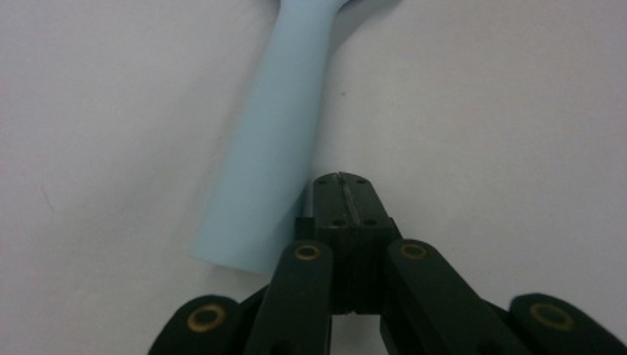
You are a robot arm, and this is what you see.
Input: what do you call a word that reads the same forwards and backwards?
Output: a palindrome
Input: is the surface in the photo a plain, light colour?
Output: yes, it's a plain whitish surface.
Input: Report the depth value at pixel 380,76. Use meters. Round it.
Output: 0.13
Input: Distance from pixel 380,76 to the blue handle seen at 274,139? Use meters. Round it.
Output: 0.06
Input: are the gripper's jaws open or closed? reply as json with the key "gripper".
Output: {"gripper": "closed"}
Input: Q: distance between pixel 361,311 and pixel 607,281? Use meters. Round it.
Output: 0.10
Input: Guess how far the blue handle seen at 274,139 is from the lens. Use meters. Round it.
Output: 0.11
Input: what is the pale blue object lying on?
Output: a whitish surface
